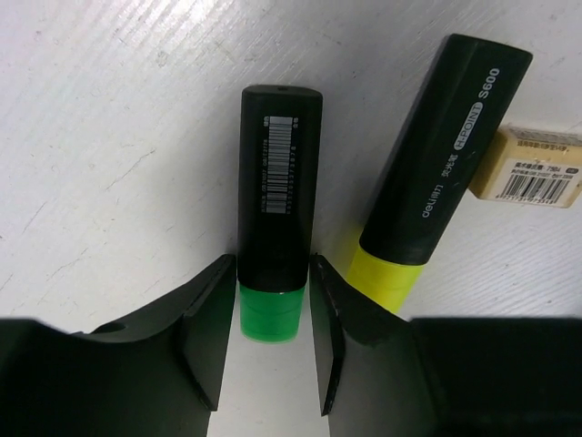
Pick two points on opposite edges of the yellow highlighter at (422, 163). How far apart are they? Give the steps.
Physical span ≈ 2.5 cm
Edges: (397, 151), (466, 185)
Span in the image = sqrt((466 - 397)^2 + (185 - 151)^2) = 77 px
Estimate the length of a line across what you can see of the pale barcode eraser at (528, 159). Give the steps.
Physical span ≈ 2.3 cm
Edges: (524, 203), (531, 130)
Span in the image = sqrt((531 - 524)^2 + (203 - 130)^2) = 73 px
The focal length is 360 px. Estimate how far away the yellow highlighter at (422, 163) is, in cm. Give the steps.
Distance from the camera = focal length * physical span / span in the image = 360 * 2.5 / 77 = 11.7 cm
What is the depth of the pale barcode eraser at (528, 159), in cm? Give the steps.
Distance from the camera = focal length * physical span / span in the image = 360 * 2.3 / 73 = 11.3 cm
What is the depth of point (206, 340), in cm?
9.4
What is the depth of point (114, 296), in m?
0.162
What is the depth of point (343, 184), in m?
0.128
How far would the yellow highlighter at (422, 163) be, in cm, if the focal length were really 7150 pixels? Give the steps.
Distance from the camera = focal length * physical span / span in the image = 7150 * 2.5 / 77 = 232.1 cm
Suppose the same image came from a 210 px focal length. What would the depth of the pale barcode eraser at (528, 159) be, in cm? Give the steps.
Distance from the camera = focal length * physical span / span in the image = 210 * 2.3 / 73 = 6.6 cm
